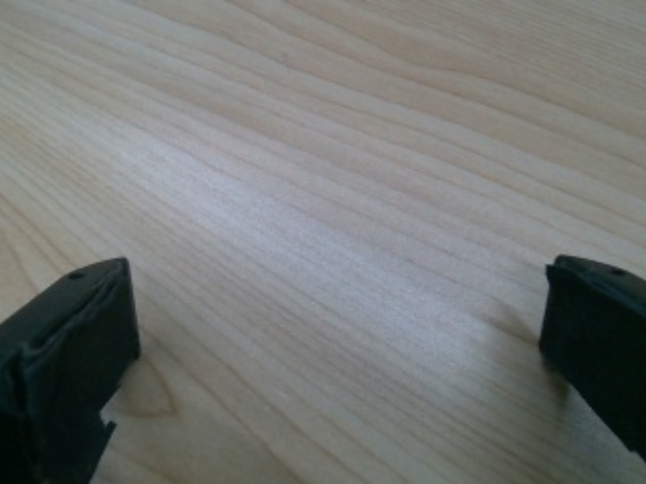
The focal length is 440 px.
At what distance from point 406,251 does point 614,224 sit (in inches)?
2.16

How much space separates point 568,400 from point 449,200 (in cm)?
5.3

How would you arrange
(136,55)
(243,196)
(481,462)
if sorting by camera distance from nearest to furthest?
1. (481,462)
2. (243,196)
3. (136,55)

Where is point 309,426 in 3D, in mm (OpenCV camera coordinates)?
(-3, 38, 90)

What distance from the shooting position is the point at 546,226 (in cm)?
11.4

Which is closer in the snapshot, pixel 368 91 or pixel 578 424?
pixel 578 424

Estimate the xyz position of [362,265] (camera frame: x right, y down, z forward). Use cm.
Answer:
(0.9, 0.6, 10.7)

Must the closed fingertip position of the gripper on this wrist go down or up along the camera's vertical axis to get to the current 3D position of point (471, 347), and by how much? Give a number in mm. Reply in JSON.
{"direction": "down", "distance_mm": 17}

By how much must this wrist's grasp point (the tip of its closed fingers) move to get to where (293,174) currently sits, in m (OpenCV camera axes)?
(-0.011, -0.025, 0.005)

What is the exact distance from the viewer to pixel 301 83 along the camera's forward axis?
0.13 metres

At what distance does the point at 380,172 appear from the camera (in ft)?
0.39

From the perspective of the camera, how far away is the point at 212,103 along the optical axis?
5.06 inches

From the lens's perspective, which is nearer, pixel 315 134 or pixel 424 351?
pixel 424 351

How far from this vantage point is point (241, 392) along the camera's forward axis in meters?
0.09

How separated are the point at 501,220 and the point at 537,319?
2.6 cm

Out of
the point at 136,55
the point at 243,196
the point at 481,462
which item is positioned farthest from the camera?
the point at 136,55

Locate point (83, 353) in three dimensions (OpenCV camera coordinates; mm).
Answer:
(-36, 17, 64)

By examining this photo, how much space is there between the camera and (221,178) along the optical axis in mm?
117

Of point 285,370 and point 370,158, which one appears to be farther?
point 370,158

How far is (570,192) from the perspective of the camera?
11.9 cm

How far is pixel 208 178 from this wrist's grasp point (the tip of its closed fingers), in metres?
0.04

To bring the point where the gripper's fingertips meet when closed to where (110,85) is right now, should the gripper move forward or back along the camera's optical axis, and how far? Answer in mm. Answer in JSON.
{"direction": "forward", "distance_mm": 18}

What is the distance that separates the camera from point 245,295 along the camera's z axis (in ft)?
0.33

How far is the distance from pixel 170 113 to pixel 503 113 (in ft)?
0.32

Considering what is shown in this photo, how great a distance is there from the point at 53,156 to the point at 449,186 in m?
0.11

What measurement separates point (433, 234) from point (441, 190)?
0.01 meters

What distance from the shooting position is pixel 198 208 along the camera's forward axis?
4.40 inches
